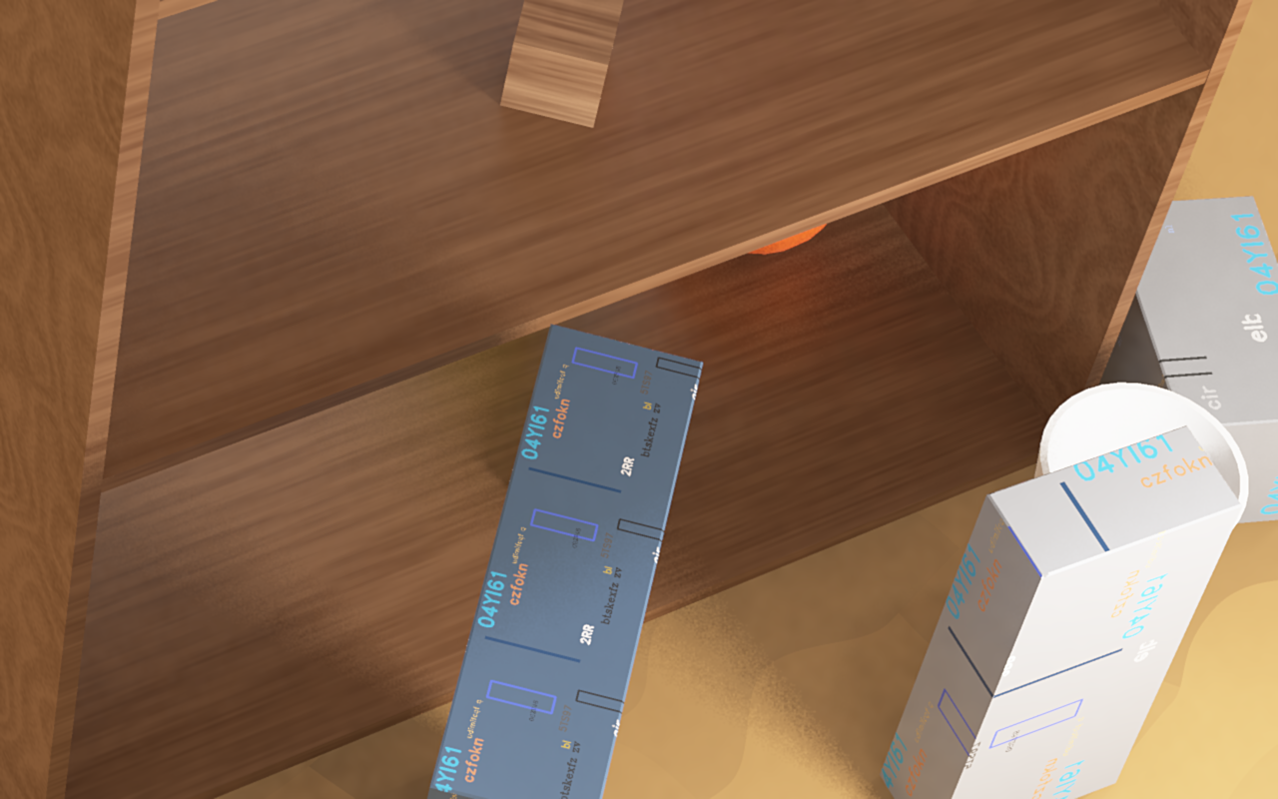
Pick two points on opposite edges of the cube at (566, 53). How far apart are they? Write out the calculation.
Real size ≈ 3.4 cm
Endpoints: (514, 41), (607, 63)
Size in pixels = √((607 - 514)² + (63 - 41)²) = 96 px
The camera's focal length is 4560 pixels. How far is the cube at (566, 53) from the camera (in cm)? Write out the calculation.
Distance from the camera = focal length × real size / size in pixels = 4560 × 3.4 / 96 = 161.5 cm
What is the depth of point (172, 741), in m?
1.76
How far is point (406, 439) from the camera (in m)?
1.87
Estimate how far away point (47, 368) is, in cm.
151.9
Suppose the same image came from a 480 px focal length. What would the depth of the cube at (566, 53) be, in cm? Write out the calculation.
Distance from the camera = focal length × real size / size in pixels = 480 × 3.4 / 96 = 17.0 cm
